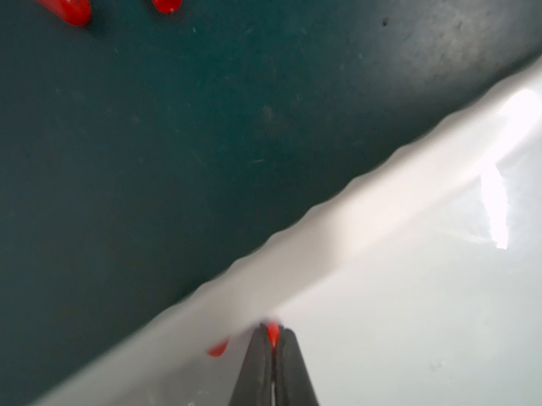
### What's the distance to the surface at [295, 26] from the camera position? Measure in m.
Its depth is about 0.084m.

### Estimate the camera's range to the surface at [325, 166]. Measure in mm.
Roughly 90mm from the viewpoint.

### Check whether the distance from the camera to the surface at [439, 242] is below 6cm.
No

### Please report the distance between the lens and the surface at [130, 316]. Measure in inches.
About 4.1in.

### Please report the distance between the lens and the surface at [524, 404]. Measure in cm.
The depth is 9.1cm.

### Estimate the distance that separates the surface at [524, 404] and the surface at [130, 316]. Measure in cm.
Somewhere around 15.3cm.

